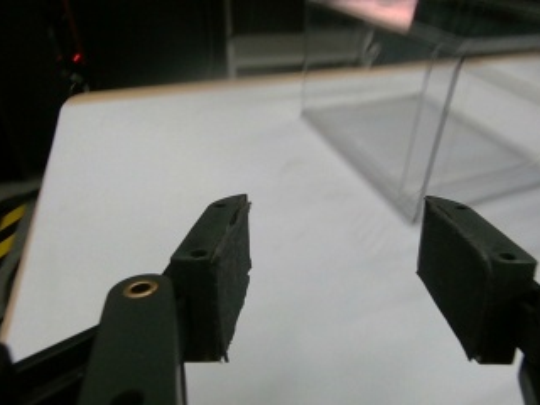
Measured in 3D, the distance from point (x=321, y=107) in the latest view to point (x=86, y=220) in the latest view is 21.6 centimetres.
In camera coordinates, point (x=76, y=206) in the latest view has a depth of 26.7 centimetres.
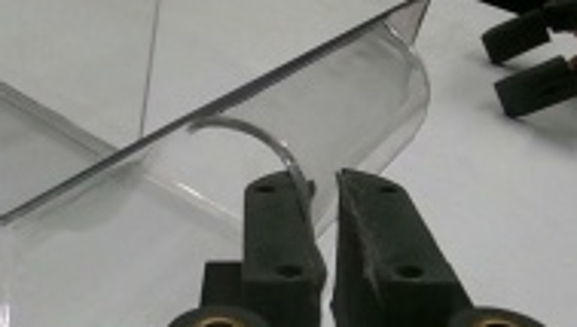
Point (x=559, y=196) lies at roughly 32.6 centimetres from the camera.
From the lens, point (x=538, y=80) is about 37.2 centimetres away.
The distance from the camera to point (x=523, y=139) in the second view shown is 37.5 centimetres.
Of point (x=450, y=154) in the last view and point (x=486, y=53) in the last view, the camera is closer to point (x=450, y=154) in the last view.
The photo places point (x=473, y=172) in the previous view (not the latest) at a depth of 27.2 centimetres.
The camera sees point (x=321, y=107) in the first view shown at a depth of 34.0 centimetres.
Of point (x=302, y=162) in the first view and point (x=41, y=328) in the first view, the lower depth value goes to point (x=41, y=328) in the first view.
